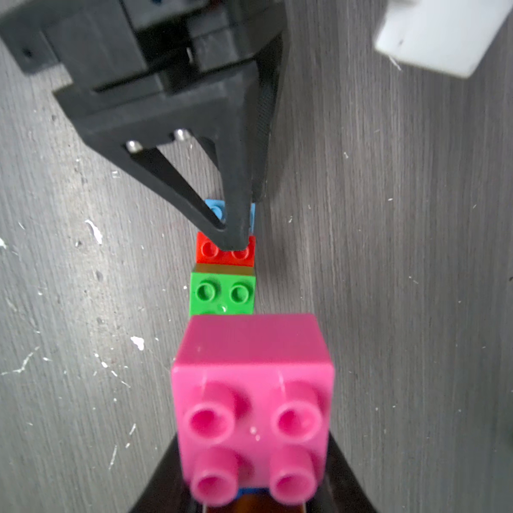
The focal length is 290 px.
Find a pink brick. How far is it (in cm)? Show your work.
Location: (252, 372)
Edge pixels: (175, 411), (329, 409)
Apparent size = √((329 − 175)² + (411 − 409)²) = 154 px
Physical size ≈ 3.1 cm
Distance from the camera = focal length × physical size ÷ apparent size = 290 × 3.1 ÷ 154 = 5.8 cm
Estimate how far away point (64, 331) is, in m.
0.19
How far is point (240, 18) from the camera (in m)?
0.08
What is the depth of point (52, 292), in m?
0.19
